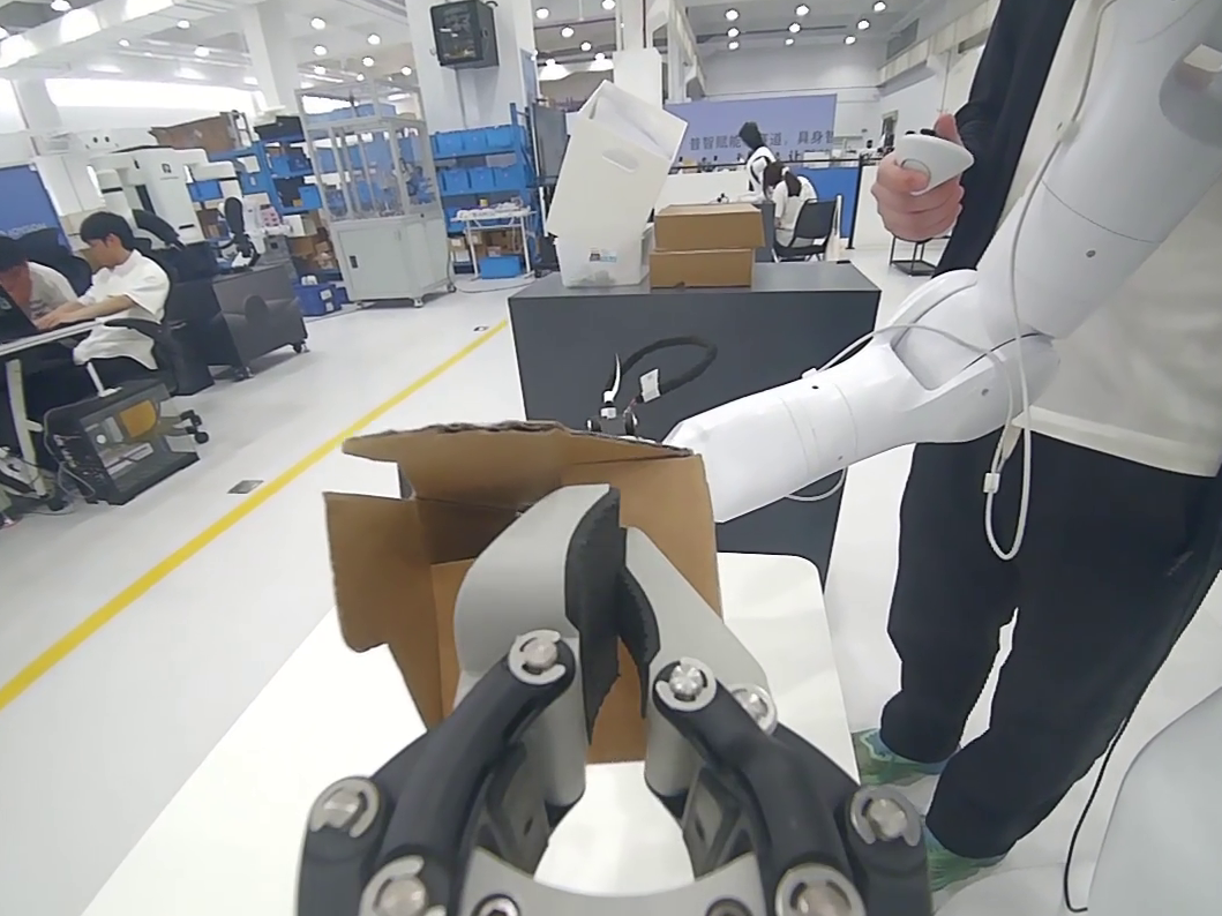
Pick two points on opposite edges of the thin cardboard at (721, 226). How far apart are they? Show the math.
Physical span ≈ 21.0 cm
Edge pixels: (654, 229), (763, 225)
Span in the image = √((763 - 654)² + (229 - 225)²) = 109 px
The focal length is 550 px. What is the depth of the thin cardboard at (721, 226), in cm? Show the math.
Depth = focal length · physical span / span in the image = 550 · 21.0 / 109 = 106.0 cm
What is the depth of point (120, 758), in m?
1.285
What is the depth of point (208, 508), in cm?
229.6
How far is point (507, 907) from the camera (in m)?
0.065
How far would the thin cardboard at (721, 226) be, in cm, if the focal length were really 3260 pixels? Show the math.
Depth = focal length · physical span / span in the image = 3260 · 21.0 / 109 = 628.1 cm
